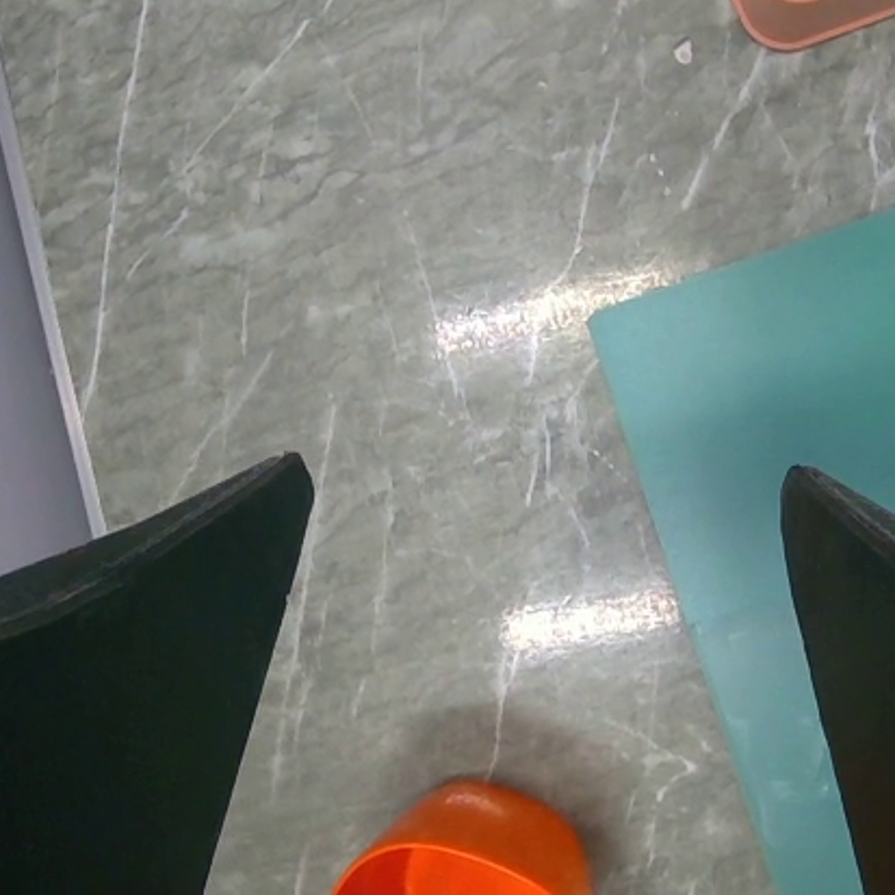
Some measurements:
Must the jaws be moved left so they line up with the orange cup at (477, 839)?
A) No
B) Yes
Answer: B
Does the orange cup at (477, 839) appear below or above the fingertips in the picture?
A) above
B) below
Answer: B
